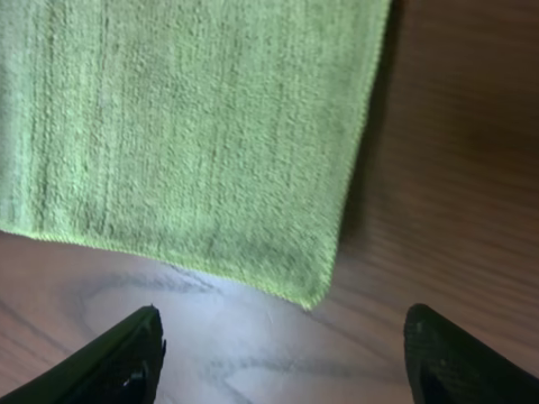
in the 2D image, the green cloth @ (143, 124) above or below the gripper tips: above
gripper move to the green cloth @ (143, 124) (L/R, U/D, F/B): left by 70 millimeters / up by 29 millimeters / forward by 113 millimeters
